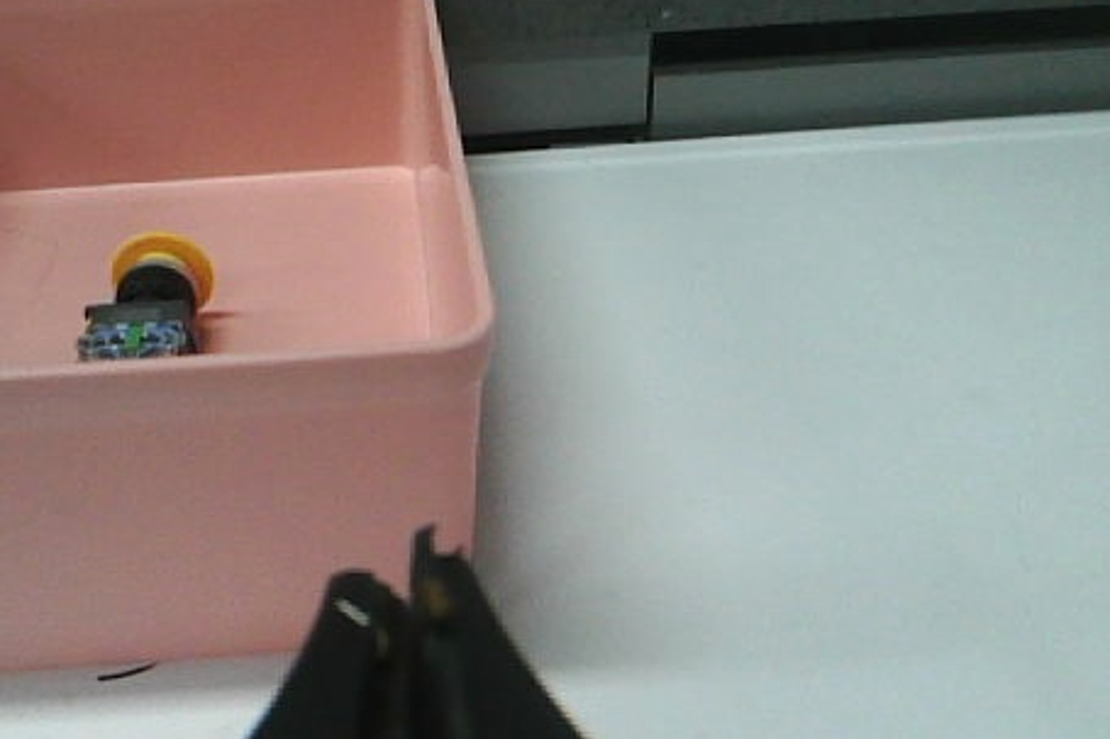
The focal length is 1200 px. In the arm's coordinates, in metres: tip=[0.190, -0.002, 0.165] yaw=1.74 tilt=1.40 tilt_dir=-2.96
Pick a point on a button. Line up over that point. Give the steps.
Button: at (145, 298)
Where the gripper would land: below the picture
Error right in the picture ~ -0.099 m
Error up in the picture ~ 0.293 m
Picture right, in the arm's axes = (cos(yaw), sin(yaw)) = (cos(1.74), sin(1.74)) = (-0.168, 0.986)
Picture up, in the arm's axes = (-sin(yaw), cos(yaw)) = (-0.986, -0.168)
Move = error right * picture right + error up * picture up = -0.099 * (-0.168, 0.986) + 0.293 * (-0.986, -0.168) = (-0.272, -0.147) m
Goal = tip + move = (0.190, -0.002) + (-0.272, -0.147) = (-0.082, -0.149) m
Distance to move = sqrt((-0.272)**2 + (-0.147)**2) = 0.309 m
Lined up before the move (within 0.02 m)? 0.309 >= 0.02, so no
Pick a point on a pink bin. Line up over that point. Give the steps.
Pink bin: at (50, 484)
Where the gripper would land: below the picture
Error right in the picture ~ -0.089 m
Error up in the picture ~ 0.142 m
Picture right, in the arm's axes = (cos(yaw), sin(yaw)) = (cos(1.74), sin(1.74)) = (-0.168, 0.986)
Picture up, in the arm's axes = (-sin(yaw), cos(yaw)) = (-0.986, -0.168)
Move = error right * picture right + error up * picture up = -0.089 * (-0.168, 0.986) + 0.142 * (-0.986, -0.168) = (-0.125, -0.112) m
Goal = tip + move = (0.190, -0.002) + (-0.125, -0.112) = (0.065, -0.114) m
Distance to move = sqrt((-0.125)**2 + (-0.112)**2) = 0.168 m
Lined up before the move (within 0.02 m)? 0.168 >= 0.02, so no
